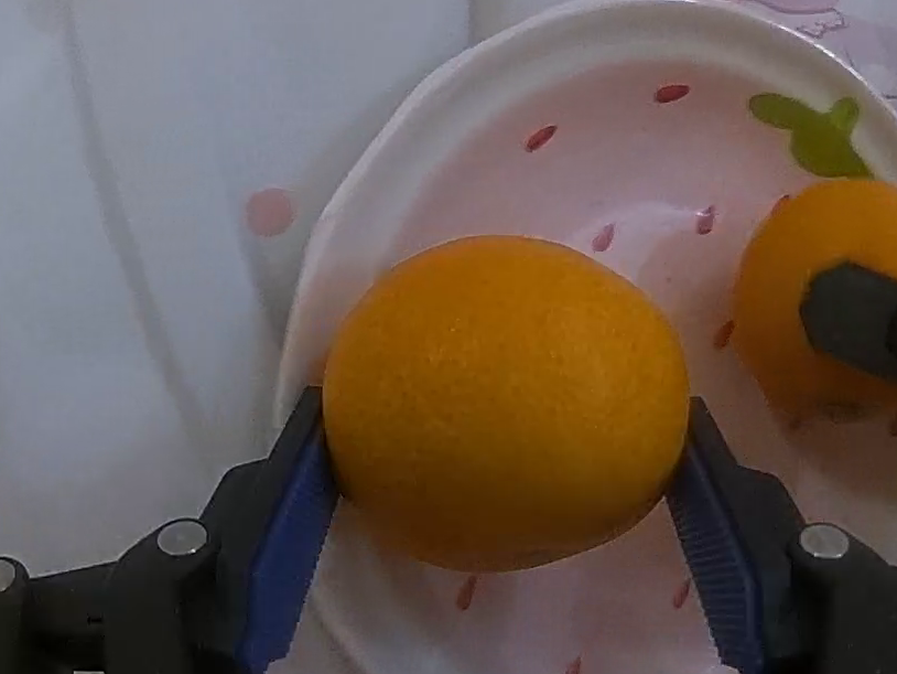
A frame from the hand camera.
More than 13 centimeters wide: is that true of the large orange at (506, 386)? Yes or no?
No.
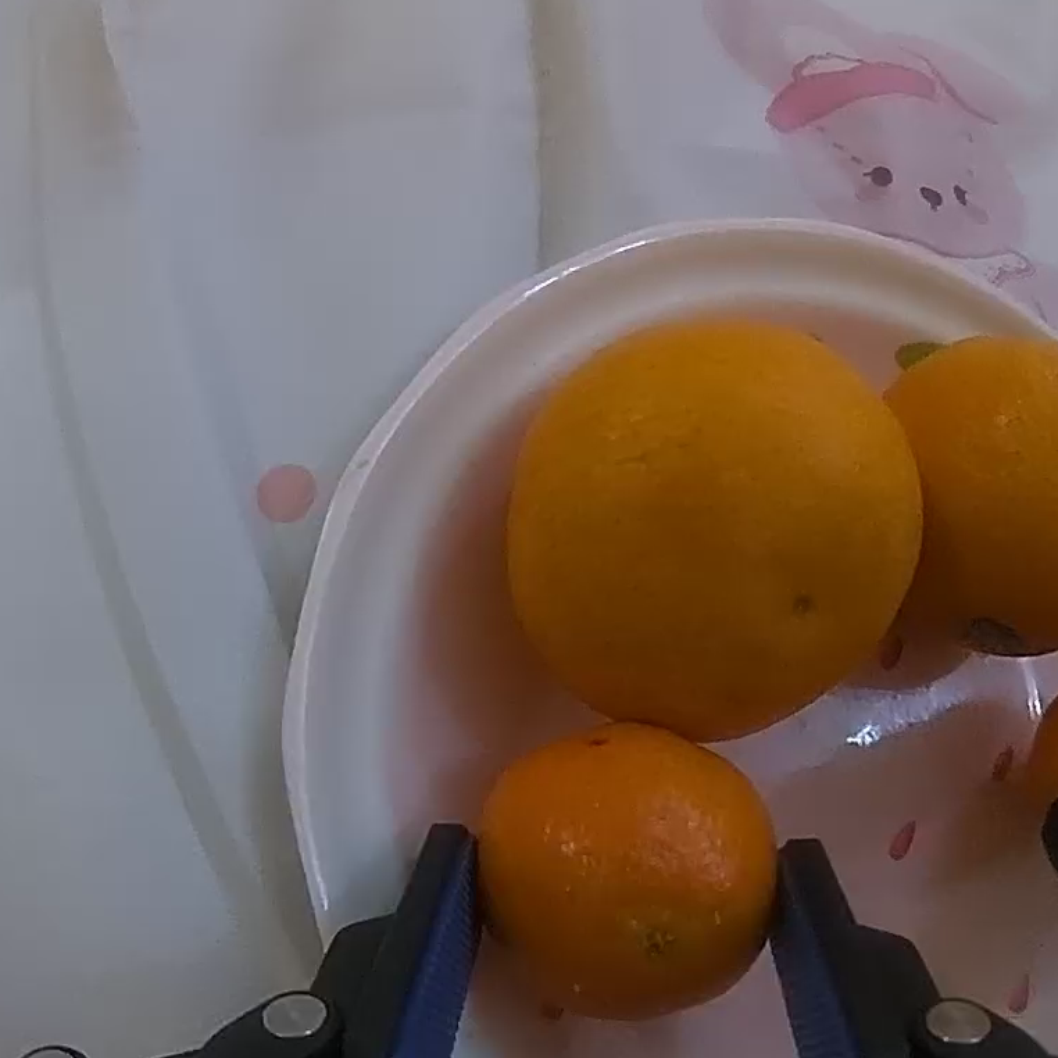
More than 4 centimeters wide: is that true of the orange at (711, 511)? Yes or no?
Yes.
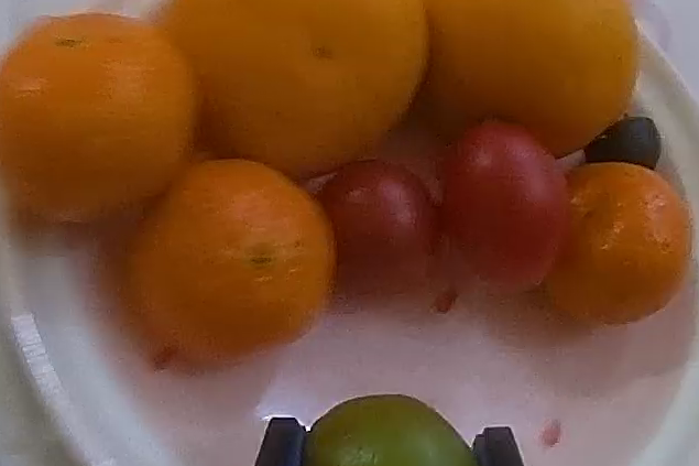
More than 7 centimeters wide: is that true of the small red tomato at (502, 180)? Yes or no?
No.
